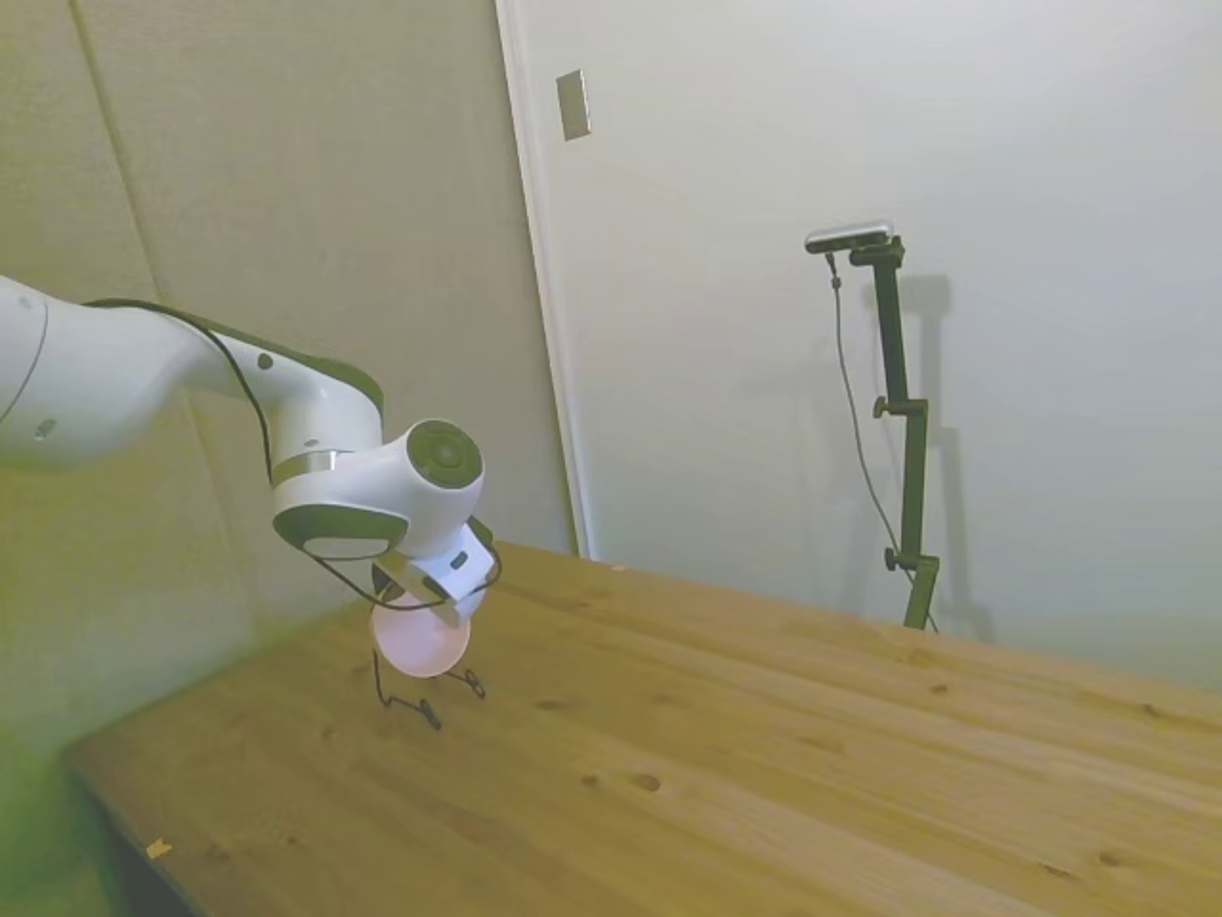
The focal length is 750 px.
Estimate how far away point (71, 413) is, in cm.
44.5
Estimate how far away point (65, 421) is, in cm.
44.5
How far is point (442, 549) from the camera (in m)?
0.731
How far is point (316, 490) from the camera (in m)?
0.615
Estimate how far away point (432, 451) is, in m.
0.635
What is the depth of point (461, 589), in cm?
74.9
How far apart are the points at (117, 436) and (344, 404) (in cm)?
20.5
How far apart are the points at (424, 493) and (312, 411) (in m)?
0.126
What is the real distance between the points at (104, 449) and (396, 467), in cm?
20.6
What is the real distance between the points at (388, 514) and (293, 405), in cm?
12.9
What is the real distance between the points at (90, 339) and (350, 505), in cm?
22.3
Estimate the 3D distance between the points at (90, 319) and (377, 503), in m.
0.241
